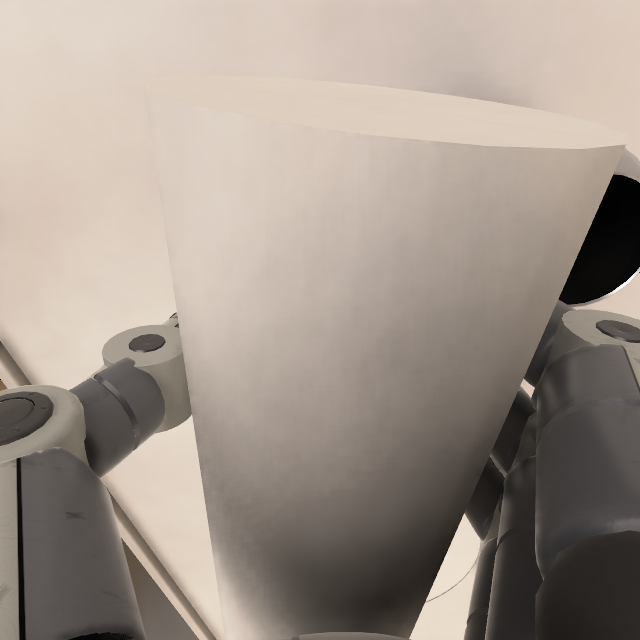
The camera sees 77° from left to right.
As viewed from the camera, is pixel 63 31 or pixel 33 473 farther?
pixel 63 31

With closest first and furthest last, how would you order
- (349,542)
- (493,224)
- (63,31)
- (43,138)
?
(493,224)
(349,542)
(63,31)
(43,138)

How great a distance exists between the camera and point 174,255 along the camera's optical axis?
0.070 m

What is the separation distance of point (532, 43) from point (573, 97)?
4.9 centimetres

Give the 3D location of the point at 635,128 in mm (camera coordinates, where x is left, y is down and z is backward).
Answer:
(-232, -141, -295)

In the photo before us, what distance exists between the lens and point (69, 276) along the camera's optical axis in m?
0.341

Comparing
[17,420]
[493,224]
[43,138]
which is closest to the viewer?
[493,224]

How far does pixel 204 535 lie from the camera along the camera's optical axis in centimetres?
50.2

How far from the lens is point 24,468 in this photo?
3.08 inches

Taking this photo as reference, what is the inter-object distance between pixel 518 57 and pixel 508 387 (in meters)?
0.309

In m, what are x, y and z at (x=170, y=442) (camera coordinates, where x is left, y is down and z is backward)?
(0.160, 0.131, -0.430)

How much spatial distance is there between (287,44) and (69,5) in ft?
0.460

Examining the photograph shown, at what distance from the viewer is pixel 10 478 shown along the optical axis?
0.249 feet

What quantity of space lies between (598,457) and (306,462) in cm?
4.1

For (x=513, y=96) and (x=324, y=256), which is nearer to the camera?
(x=324, y=256)

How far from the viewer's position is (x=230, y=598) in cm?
11.8

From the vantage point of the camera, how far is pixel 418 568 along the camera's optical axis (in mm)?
72

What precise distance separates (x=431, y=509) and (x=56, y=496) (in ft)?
0.222

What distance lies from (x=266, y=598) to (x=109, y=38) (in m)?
0.329

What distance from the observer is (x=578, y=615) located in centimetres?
4.1

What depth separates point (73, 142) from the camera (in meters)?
0.294

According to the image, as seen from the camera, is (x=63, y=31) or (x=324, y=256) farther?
(x=63, y=31)

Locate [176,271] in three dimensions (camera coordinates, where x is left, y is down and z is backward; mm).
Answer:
(26, -9, -72)
